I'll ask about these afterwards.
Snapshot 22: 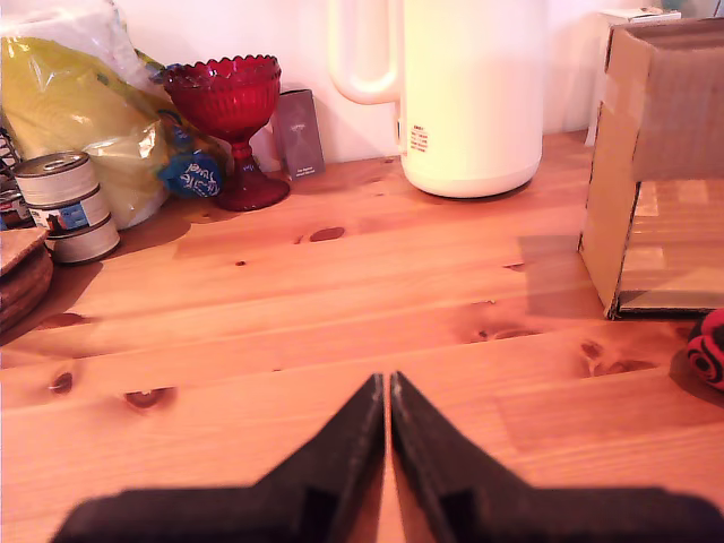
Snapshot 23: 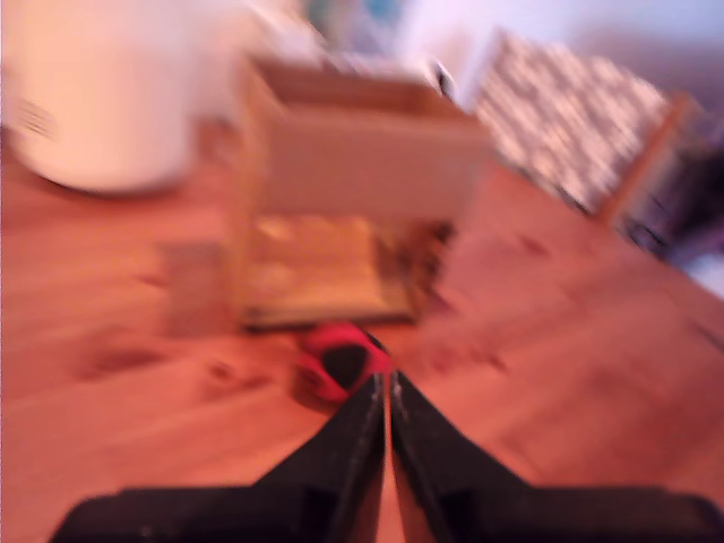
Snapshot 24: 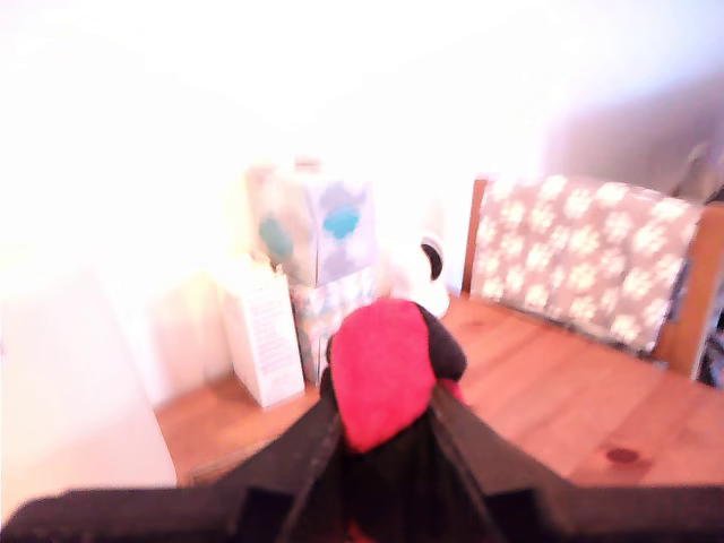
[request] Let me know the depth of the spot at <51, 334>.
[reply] Approximately 0.335 metres
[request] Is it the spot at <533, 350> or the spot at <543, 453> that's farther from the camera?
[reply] The spot at <533, 350>
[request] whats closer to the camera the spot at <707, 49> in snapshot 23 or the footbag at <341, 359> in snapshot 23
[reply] The footbag at <341, 359> in snapshot 23
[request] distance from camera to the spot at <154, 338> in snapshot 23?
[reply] Approximately 0.355 metres
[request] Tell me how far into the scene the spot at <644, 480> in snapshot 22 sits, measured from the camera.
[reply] Approximately 0.250 metres
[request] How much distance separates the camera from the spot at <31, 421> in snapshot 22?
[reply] Approximately 0.330 metres
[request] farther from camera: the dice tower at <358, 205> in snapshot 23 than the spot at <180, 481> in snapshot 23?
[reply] Yes
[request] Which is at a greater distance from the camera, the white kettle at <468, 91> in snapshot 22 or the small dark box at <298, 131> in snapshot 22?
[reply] The small dark box
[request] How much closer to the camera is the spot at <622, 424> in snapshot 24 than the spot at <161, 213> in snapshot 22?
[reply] 0.117 metres
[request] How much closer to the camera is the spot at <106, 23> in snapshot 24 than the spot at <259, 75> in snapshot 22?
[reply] 0.096 metres
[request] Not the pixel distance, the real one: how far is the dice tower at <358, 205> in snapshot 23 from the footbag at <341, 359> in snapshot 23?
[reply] Approximately 0.100 metres
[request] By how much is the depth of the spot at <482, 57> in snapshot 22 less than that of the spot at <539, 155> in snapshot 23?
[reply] 0.282 metres
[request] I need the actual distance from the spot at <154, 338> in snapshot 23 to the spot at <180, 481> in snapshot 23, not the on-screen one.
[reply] Approximately 0.114 metres
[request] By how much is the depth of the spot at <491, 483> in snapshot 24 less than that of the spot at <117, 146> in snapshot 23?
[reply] 0.384 metres
